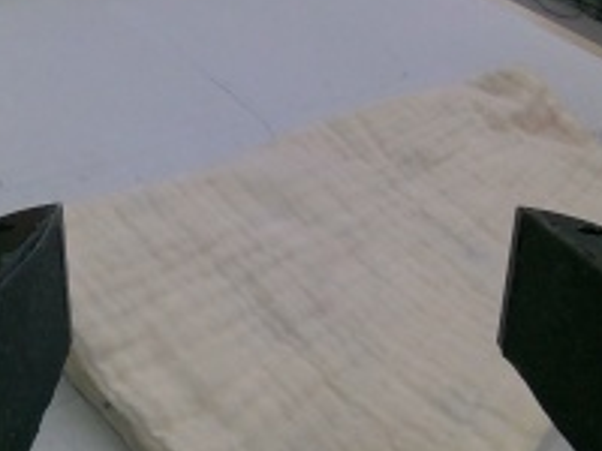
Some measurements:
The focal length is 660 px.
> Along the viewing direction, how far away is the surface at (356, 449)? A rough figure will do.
Around 0.18 metres.
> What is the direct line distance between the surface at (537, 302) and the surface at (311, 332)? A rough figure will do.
Looks like 0.11 metres.
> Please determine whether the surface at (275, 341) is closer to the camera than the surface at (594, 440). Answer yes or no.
No
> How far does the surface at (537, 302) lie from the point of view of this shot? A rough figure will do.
0.10 metres.
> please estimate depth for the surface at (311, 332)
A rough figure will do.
Roughly 0.20 metres from the viewpoint.
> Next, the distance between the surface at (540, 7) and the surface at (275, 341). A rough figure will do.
Roughly 3.18 metres.
